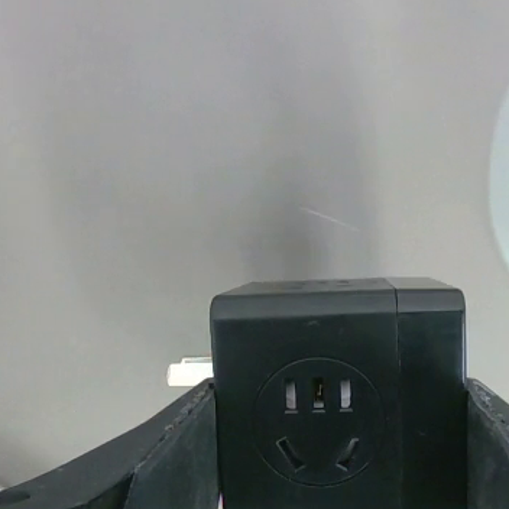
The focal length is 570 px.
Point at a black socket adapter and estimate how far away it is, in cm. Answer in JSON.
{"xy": [341, 373], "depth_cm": 12.7}
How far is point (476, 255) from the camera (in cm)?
26.0
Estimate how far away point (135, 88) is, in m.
0.209
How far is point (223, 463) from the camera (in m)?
0.130
